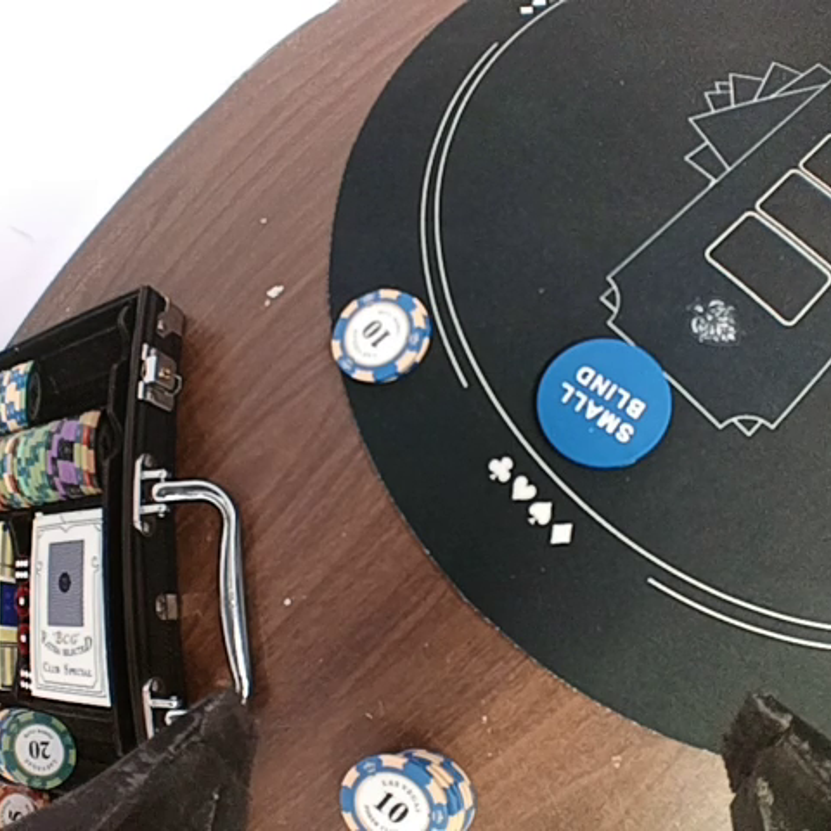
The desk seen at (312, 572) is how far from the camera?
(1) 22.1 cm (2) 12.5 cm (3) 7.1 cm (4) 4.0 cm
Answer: (1) 22.1 cm
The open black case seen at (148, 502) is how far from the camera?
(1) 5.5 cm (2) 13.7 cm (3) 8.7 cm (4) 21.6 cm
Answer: (4) 21.6 cm
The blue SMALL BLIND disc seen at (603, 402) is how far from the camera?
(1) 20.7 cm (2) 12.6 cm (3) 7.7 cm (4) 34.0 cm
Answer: (1) 20.7 cm
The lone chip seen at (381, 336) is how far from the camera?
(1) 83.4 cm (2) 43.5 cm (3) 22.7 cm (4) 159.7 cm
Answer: (3) 22.7 cm
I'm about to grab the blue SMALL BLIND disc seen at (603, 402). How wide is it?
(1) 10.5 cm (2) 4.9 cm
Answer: (2) 4.9 cm
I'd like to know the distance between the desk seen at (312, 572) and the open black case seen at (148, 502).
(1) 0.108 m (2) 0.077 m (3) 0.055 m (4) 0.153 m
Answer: (2) 0.077 m
